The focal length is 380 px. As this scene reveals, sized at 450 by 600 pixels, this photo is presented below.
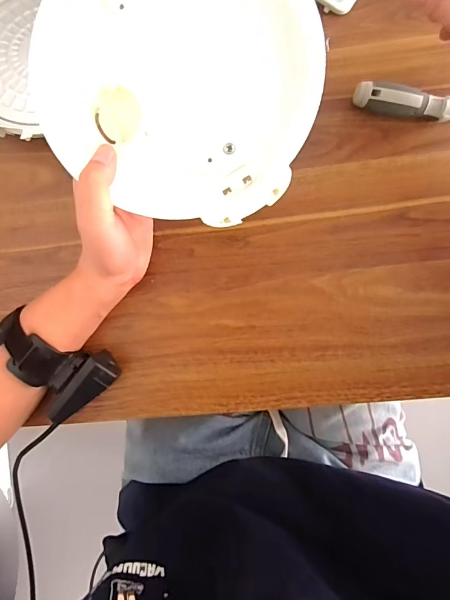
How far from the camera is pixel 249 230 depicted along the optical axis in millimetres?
367

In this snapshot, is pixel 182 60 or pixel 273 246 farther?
pixel 273 246

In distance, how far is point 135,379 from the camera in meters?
0.374

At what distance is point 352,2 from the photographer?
14.18 inches

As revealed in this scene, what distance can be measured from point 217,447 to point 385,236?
30.2 centimetres

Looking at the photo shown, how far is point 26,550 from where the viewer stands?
410 mm

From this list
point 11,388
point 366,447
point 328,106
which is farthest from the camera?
point 366,447

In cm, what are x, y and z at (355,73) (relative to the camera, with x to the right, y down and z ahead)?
(13.0, -22.6, 36.1)

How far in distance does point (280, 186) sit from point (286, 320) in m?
0.142

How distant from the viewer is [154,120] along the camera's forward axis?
273 mm

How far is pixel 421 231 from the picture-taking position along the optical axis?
36.9 centimetres

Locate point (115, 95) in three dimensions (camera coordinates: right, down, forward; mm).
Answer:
(-83, -156, 262)

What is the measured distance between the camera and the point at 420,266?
368 mm

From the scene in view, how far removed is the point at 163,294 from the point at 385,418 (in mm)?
293

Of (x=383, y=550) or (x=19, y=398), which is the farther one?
(x=19, y=398)

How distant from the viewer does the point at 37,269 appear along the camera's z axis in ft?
1.215

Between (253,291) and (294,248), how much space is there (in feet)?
0.186

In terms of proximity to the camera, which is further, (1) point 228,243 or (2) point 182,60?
(1) point 228,243

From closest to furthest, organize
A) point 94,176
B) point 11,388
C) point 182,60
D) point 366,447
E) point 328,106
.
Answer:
point 94,176
point 182,60
point 11,388
point 328,106
point 366,447

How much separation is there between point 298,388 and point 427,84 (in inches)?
12.67

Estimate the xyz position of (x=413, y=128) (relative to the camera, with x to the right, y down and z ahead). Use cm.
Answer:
(18.0, -16.7, 36.2)

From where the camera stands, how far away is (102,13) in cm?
24.4

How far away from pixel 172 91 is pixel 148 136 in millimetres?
41
